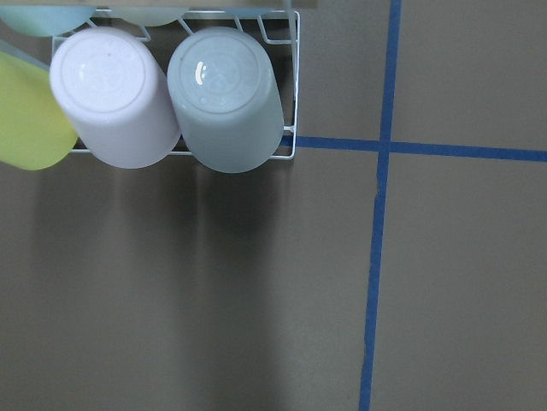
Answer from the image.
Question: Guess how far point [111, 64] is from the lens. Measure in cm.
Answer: Point [111, 64] sits about 21.6 cm away.

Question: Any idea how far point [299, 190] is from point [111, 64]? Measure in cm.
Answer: About 19.8 cm apart.

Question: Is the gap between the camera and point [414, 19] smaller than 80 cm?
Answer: yes

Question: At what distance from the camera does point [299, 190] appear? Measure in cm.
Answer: Approximately 36.6 cm.

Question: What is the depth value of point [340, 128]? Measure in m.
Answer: I'd say 0.363 m.

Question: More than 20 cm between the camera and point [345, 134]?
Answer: yes

